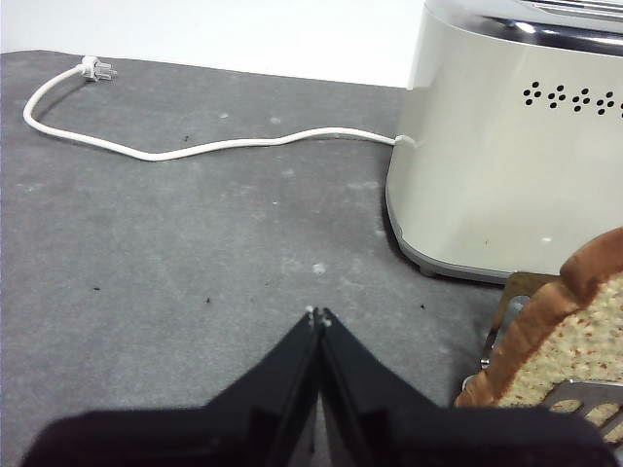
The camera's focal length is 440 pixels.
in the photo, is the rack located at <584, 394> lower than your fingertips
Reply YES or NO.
YES

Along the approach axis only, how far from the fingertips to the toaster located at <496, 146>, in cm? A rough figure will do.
14 centimeters

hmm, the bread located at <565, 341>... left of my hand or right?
right

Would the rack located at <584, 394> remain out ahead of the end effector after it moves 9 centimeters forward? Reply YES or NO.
NO

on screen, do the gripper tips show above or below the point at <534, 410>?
above

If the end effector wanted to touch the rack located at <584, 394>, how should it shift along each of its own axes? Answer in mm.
right by 117 millimeters / down by 63 millimeters / forward by 43 millimeters

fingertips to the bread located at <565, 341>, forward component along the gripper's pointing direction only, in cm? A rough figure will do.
3 centimeters

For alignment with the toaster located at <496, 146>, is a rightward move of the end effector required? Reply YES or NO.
YES

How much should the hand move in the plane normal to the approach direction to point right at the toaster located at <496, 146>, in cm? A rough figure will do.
right by 10 centimeters / up by 3 centimeters

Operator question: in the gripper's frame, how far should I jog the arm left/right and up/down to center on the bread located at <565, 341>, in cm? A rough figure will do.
right by 10 centimeters / down by 3 centimeters

